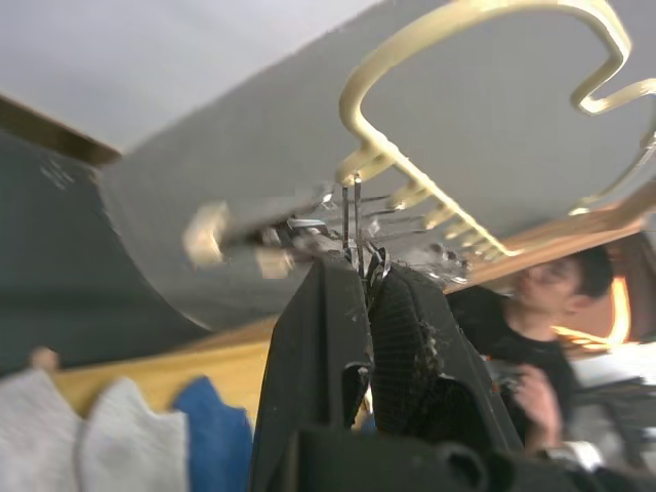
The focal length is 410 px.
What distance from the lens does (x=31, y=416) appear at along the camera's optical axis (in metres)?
0.242

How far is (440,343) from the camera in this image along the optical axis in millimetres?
67

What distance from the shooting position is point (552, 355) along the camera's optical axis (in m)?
0.865

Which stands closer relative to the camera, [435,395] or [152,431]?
[435,395]

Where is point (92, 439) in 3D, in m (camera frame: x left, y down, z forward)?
(0.151, 0.124, 0.257)

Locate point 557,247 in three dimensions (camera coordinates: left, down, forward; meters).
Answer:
(-0.306, 0.000, 0.523)

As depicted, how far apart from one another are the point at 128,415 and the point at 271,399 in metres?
0.277

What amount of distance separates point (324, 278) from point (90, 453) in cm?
25.9

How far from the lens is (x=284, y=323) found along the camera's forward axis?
76 millimetres

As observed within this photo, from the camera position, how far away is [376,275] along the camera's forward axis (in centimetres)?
9.8

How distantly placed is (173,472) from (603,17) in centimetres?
35.9

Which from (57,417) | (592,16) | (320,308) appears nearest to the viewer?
(320,308)

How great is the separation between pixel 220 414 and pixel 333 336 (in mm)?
333

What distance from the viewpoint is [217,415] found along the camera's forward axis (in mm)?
353

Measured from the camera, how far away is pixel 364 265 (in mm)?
108

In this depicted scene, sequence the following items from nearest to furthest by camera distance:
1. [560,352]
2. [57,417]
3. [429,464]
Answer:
[429,464] → [57,417] → [560,352]

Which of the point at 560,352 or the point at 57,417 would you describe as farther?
the point at 560,352

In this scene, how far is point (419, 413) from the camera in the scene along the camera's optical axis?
6.5cm

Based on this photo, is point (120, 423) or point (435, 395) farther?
point (120, 423)

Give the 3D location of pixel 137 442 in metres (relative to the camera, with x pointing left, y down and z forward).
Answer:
(0.132, 0.138, 0.280)

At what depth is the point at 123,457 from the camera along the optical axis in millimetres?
265

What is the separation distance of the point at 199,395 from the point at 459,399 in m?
0.344
